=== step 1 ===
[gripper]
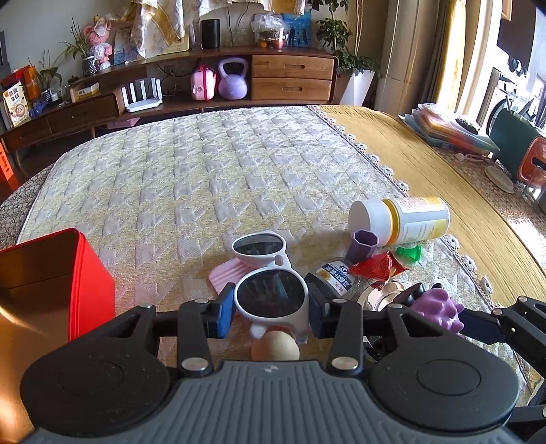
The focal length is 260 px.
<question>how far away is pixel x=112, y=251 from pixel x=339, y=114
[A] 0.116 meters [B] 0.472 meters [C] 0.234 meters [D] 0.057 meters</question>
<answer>B</answer>
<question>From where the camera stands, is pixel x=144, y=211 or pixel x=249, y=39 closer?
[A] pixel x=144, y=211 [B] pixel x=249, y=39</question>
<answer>A</answer>
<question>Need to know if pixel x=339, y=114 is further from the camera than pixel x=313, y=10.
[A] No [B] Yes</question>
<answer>A</answer>
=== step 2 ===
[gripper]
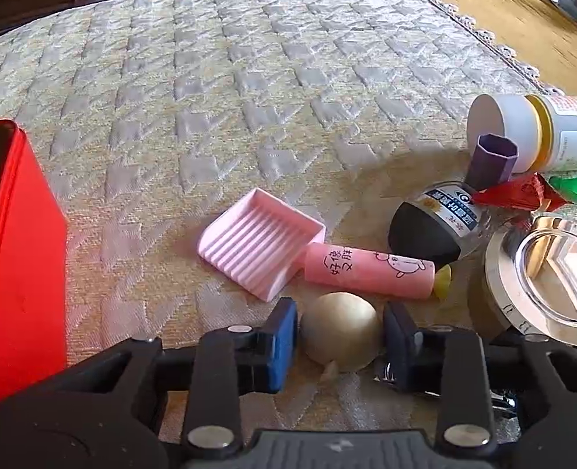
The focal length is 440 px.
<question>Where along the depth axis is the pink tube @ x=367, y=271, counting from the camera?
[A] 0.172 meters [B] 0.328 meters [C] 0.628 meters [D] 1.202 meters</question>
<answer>A</answer>
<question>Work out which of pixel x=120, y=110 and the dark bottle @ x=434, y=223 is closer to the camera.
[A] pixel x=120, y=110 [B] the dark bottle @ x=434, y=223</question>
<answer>B</answer>
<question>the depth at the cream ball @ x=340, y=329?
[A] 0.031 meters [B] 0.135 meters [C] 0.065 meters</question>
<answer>B</answer>
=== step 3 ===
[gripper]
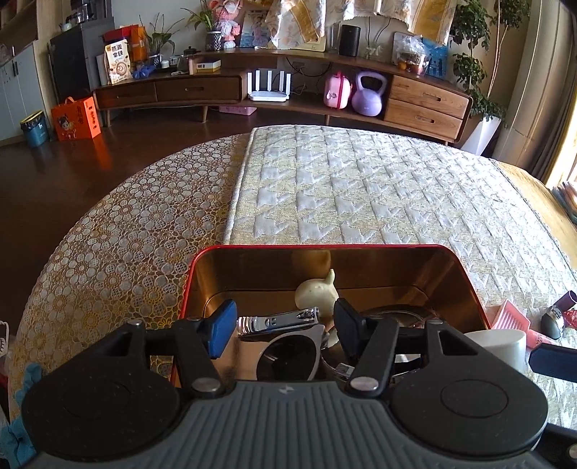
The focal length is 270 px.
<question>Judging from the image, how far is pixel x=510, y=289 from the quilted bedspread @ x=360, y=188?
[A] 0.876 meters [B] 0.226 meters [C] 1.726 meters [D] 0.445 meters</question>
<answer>B</answer>
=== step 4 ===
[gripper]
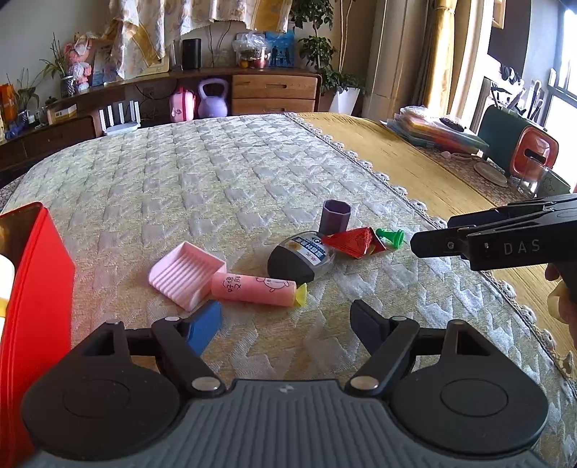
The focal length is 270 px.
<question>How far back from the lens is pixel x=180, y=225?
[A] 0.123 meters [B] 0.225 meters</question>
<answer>B</answer>
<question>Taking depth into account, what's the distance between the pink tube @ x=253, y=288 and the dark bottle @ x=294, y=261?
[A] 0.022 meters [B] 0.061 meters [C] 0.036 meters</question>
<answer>C</answer>
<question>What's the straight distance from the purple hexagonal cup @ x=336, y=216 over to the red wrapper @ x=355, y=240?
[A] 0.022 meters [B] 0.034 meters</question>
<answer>A</answer>
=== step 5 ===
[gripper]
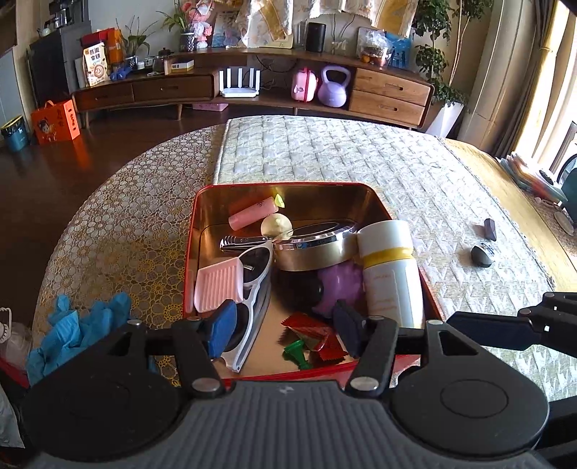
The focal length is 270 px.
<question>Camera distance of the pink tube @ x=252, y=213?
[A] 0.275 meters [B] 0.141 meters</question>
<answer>A</answer>
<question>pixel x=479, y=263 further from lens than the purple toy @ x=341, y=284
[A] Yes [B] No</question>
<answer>A</answer>
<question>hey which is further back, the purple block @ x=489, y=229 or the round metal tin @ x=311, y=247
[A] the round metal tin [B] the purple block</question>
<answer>B</answer>
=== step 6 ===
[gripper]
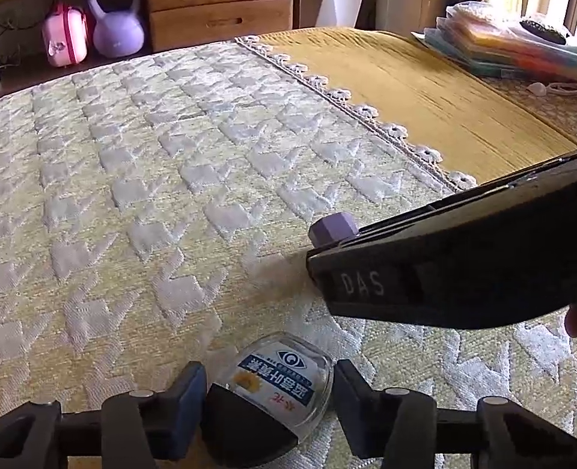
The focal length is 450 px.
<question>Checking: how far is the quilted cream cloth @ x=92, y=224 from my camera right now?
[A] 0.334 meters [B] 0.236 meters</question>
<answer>B</answer>
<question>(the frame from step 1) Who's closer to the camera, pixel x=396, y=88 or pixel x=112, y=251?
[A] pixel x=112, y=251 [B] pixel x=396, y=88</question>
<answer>A</answer>
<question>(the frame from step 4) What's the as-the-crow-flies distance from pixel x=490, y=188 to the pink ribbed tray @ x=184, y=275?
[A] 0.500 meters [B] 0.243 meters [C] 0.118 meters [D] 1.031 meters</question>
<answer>A</answer>
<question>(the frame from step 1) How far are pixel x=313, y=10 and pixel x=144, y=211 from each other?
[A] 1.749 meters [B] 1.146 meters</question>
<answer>A</answer>
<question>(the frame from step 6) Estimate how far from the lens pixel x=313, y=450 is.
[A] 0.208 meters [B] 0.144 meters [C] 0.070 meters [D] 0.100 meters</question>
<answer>B</answer>
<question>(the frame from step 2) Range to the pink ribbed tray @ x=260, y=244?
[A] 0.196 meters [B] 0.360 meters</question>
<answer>A</answer>
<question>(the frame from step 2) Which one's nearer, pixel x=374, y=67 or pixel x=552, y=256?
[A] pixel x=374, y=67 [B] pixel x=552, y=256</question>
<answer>B</answer>
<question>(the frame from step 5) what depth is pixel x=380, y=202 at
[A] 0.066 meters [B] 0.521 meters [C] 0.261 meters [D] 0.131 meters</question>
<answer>C</answer>
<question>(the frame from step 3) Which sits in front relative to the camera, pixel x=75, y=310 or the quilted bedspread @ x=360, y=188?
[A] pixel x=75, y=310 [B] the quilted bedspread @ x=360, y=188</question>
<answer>A</answer>
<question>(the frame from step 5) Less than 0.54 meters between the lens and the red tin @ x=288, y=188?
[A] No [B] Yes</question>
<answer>B</answer>
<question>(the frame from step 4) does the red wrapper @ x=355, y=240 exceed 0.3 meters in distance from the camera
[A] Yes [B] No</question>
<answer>B</answer>
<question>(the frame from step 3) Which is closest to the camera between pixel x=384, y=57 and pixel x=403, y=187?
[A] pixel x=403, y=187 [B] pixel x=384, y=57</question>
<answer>A</answer>
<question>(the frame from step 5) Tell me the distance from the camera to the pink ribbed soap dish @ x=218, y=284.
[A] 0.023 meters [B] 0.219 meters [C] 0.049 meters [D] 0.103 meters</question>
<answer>B</answer>
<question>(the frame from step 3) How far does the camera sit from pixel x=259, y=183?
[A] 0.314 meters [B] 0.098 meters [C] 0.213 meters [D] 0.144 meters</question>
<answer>A</answer>
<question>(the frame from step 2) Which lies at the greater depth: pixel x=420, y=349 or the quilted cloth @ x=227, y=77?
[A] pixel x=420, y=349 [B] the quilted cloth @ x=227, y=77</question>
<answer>B</answer>
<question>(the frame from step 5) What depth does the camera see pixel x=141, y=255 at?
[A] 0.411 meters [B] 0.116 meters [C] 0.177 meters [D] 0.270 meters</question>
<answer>D</answer>
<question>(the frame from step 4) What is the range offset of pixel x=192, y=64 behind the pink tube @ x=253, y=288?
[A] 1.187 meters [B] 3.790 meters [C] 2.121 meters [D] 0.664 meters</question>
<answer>A</answer>
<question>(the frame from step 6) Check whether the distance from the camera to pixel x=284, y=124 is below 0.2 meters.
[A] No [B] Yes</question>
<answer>A</answer>
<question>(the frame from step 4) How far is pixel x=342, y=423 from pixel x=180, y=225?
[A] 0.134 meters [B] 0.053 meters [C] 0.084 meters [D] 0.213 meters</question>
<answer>D</answer>
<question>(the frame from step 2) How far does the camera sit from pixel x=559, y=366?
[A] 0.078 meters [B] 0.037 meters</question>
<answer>A</answer>
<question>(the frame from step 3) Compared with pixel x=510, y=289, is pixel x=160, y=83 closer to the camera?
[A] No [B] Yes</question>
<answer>A</answer>
